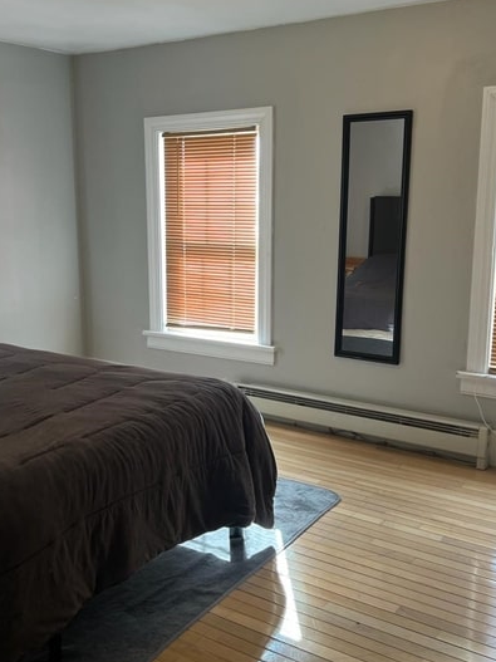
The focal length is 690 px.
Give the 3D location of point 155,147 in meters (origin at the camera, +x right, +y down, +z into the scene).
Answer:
(-0.67, -1.33, 4.95)

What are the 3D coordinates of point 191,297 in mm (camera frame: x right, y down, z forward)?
(-418, -250, 5053)

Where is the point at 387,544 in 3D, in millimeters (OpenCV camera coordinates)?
(622, 957, 3140)

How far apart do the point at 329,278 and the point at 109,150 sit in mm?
2011

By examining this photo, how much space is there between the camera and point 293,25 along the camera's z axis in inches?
168

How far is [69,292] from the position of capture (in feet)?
17.6

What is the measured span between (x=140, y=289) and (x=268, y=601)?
119 inches

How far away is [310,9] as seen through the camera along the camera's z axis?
3.94 m

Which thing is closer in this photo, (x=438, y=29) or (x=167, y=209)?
(x=438, y=29)

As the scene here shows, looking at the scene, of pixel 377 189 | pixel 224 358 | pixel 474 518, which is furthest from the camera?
pixel 224 358

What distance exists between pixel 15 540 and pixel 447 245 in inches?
115

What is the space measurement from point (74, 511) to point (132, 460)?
0.31 m

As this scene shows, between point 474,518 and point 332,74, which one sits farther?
point 332,74

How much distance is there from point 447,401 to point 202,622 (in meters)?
2.19

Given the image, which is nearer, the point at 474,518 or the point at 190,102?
the point at 474,518

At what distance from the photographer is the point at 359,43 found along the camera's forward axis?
4.08 metres

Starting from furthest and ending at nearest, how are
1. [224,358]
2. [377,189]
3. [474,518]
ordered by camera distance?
[224,358] → [377,189] → [474,518]

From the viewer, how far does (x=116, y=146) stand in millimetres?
5123

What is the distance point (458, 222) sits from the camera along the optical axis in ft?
12.9

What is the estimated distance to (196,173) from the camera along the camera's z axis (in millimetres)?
4827

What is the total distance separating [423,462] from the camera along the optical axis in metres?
4.09

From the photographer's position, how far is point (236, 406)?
298cm

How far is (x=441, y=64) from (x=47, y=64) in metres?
2.79
